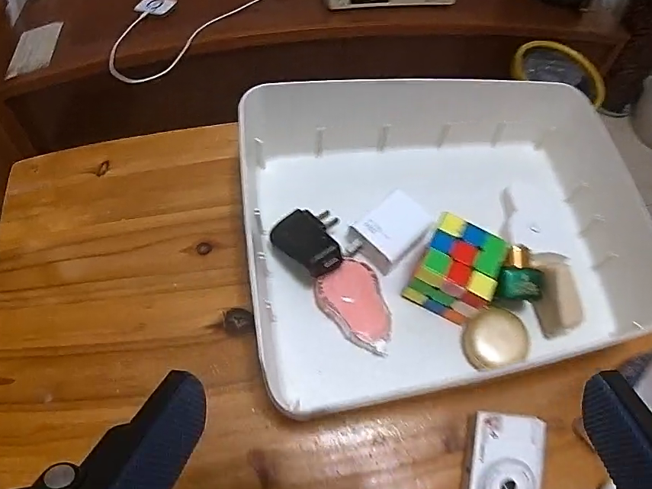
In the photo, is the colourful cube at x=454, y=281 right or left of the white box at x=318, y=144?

right

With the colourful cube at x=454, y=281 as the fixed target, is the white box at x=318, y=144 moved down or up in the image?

down

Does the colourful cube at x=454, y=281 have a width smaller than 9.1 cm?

yes

